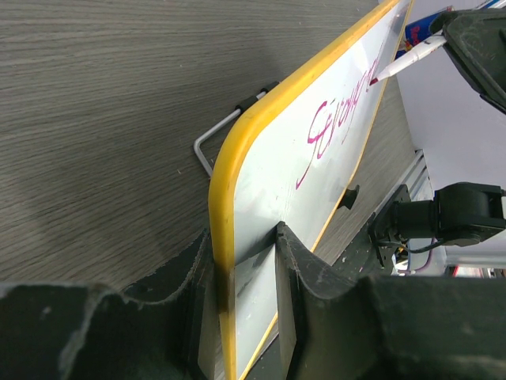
The photo shows the marker located at (435, 41), relative to the whiteboard located at (287, 162), on the right.
the depth move for the whiteboard located at (287, 162) to reach the marker located at (435, 41), relative to the camera, is farther
In image terms, the vertical direction the whiteboard located at (287, 162) must move to reach the marker located at (435, 41) is up.
